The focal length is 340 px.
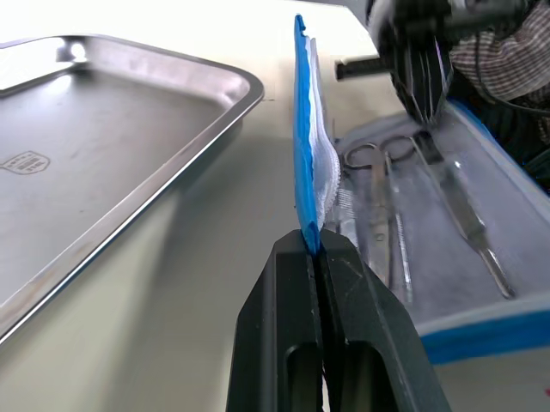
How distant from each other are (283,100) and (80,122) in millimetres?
162

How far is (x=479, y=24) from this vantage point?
215 millimetres

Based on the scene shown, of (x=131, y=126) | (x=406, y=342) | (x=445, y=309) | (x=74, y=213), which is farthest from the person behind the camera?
(x=131, y=126)

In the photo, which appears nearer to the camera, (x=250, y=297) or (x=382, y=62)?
(x=250, y=297)

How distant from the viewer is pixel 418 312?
4.91 inches

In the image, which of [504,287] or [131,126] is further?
[131,126]

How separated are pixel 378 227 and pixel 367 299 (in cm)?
10.4

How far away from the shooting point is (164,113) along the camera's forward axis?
0.860 ft

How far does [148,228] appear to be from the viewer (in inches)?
6.73

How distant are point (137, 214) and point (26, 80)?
8.58 inches

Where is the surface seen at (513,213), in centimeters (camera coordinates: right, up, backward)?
(10.4, -0.3, -14.6)

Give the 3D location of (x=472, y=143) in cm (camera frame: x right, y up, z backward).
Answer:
(11.0, 3.4, -18.7)

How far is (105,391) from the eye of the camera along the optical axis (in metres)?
0.12

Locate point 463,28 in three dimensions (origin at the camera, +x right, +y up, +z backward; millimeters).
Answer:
(121, 114, -214)

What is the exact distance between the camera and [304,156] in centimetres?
10.3

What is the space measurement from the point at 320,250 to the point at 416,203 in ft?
0.35

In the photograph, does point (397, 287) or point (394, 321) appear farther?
point (397, 287)

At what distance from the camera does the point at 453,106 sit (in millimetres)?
215

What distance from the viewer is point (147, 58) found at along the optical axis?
28.7 cm

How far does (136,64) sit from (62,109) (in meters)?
0.07

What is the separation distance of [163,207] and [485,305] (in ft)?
0.50

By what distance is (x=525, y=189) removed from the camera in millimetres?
150

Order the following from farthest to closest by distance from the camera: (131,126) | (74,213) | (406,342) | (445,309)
(131,126) → (74,213) → (445,309) → (406,342)
